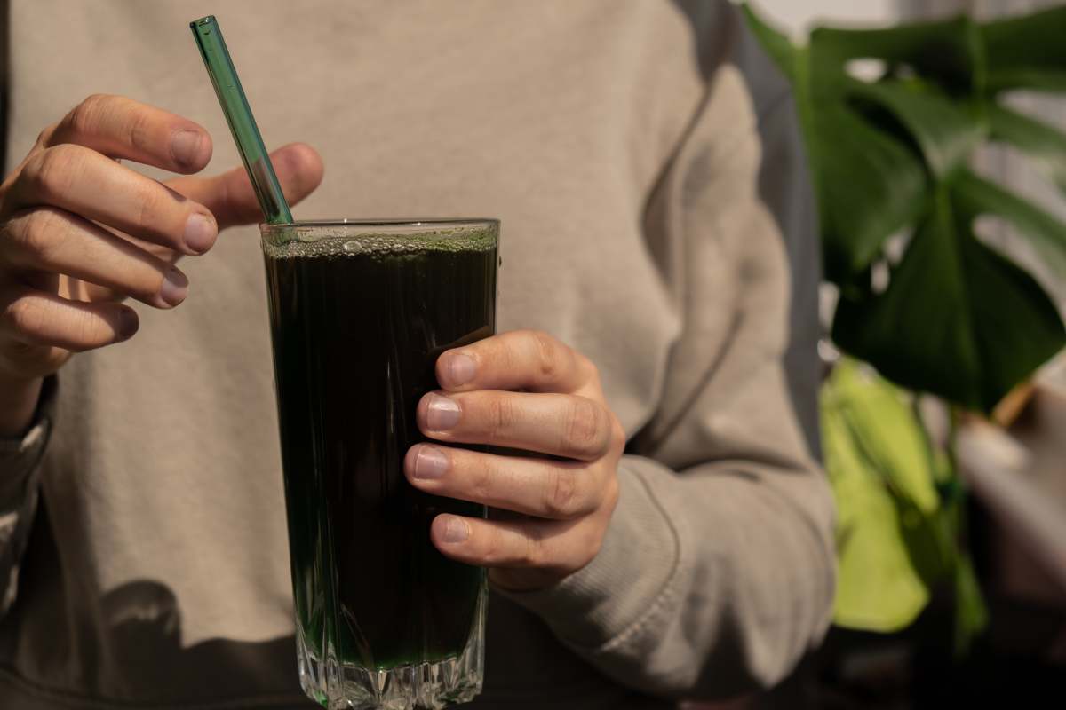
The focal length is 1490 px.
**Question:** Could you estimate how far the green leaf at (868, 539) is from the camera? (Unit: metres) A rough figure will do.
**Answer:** 0.82 meters

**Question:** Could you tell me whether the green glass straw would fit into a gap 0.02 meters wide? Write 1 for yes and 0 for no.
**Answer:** 1

